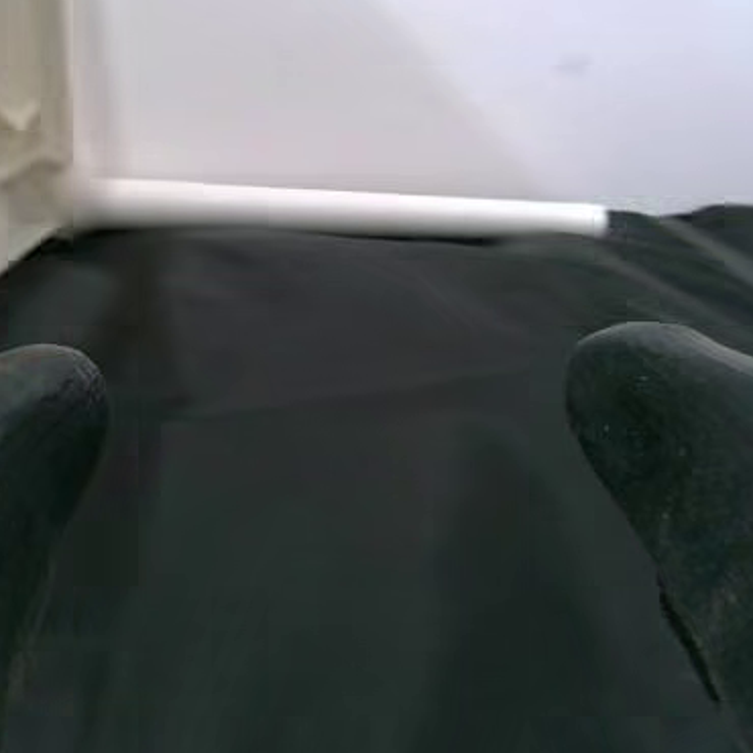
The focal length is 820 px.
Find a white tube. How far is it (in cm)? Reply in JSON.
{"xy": [112, 202], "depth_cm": 56.1}
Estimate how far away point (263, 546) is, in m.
0.233
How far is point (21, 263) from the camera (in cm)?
50.3
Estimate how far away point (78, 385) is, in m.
0.090
